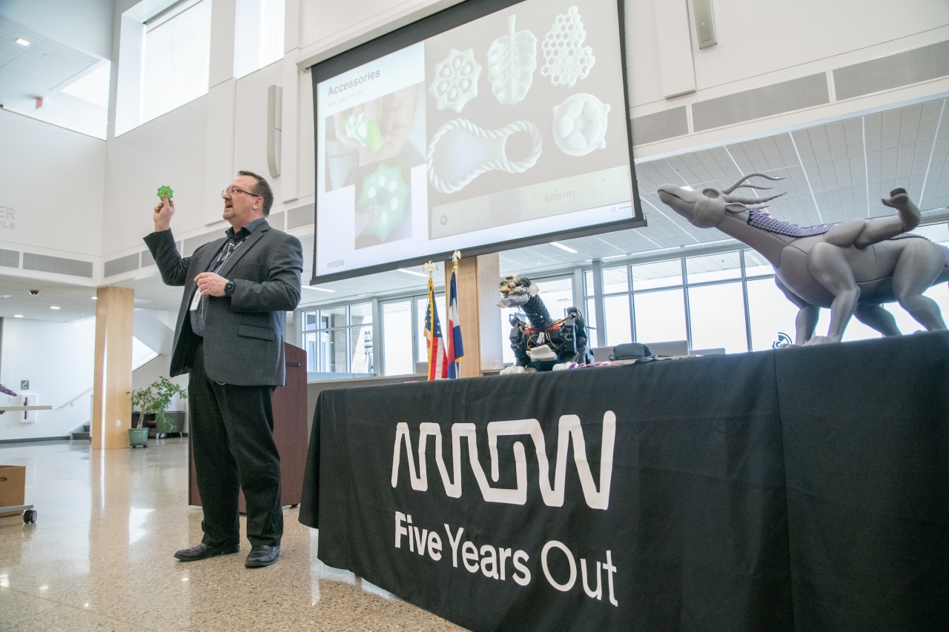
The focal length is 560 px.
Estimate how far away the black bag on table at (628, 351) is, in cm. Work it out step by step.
Edges: (610, 354), (651, 351)
Physical size ~ 10.1 cm
Size in the image = sqrt((651 - 610)**2 + (354 - 351)**2) = 41 px
Depth = focal length * physical size / size in the image = 560 * 10.1 / 41 = 138.0 cm
